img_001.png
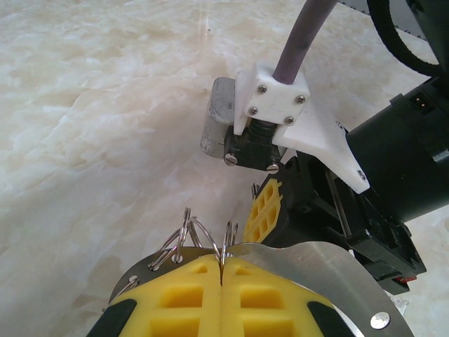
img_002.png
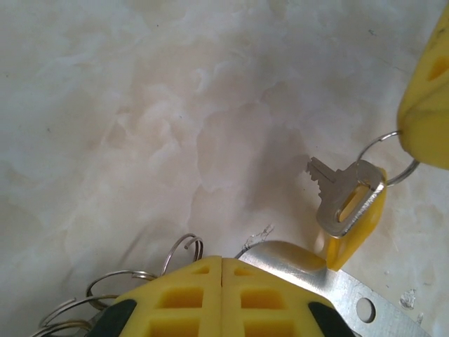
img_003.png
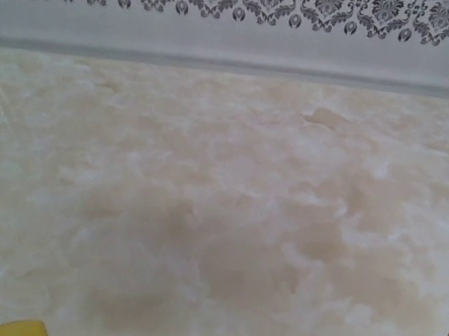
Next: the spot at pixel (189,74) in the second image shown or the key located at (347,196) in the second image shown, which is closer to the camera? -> The key located at (347,196) in the second image shown.
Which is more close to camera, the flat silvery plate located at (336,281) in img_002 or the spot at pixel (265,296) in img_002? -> The spot at pixel (265,296) in img_002.
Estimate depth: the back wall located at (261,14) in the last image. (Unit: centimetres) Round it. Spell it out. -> Forty-three centimetres.
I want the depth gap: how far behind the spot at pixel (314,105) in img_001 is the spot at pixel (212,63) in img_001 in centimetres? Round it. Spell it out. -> Twenty-one centimetres.
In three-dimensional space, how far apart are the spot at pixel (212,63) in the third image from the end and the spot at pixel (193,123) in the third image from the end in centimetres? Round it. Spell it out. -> Eleven centimetres.
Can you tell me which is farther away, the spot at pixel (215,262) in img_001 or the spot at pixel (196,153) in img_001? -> The spot at pixel (196,153) in img_001.
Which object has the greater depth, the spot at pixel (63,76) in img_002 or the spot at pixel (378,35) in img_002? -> The spot at pixel (378,35) in img_002.
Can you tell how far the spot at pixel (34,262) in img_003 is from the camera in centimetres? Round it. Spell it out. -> Twenty-eight centimetres.
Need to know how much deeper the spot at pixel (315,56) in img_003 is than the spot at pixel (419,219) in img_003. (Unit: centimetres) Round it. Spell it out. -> Thirteen centimetres.
